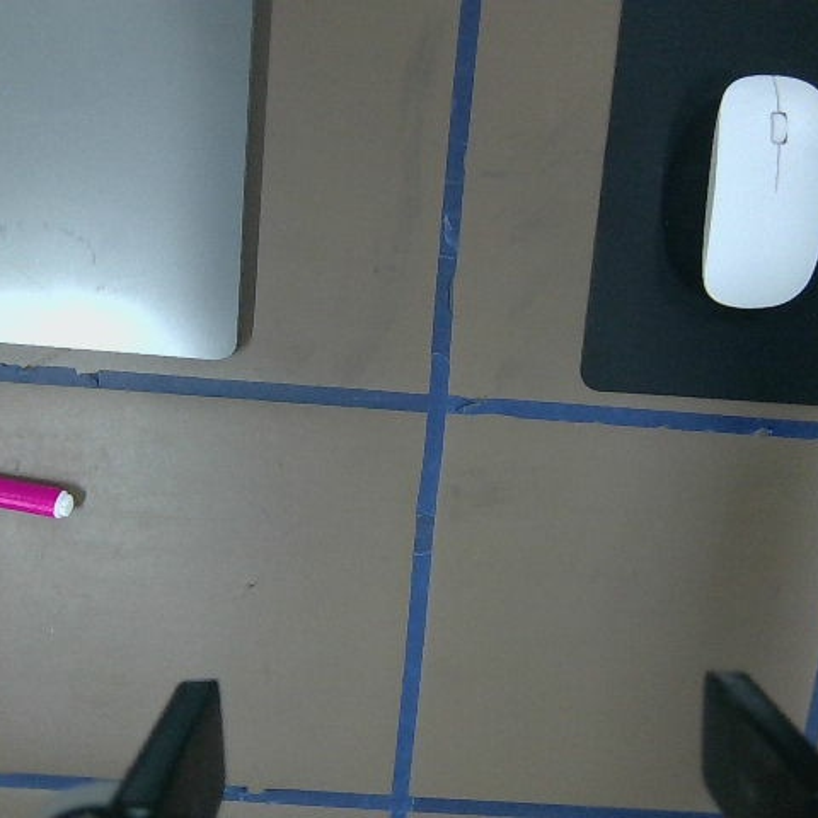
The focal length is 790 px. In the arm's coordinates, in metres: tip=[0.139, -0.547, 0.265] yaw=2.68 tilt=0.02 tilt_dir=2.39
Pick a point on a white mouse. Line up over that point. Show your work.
White mouse: at (767, 190)
Spot straight below the gripper: (412, 458)
Offset right in the picture ≈ 0.173 m
Offset up in the picture ≈ 0.133 m
Picture right, in the arm's axes = (cos(yaw), sin(yaw)) = (cos(2.68), sin(2.68)) = (-0.895, 0.445)
Picture up, in the arm's axes = (-sin(yaw), cos(yaw)) = (-0.445, -0.895)
Move = offset right × picture right + offset up × picture up = 0.173 × (-0.895, 0.445) + 0.133 × (-0.445, -0.895) = (-0.214, -0.042) m
Target = tip + move = (0.139, -0.547) + (-0.214, -0.042) = (-0.075, -0.589) m
Distance to move = √((-0.214)² + (-0.042)²) = 0.218 m
Lined up before moving (within 0.02 m)? 0.218 ≥ 0.02, so no
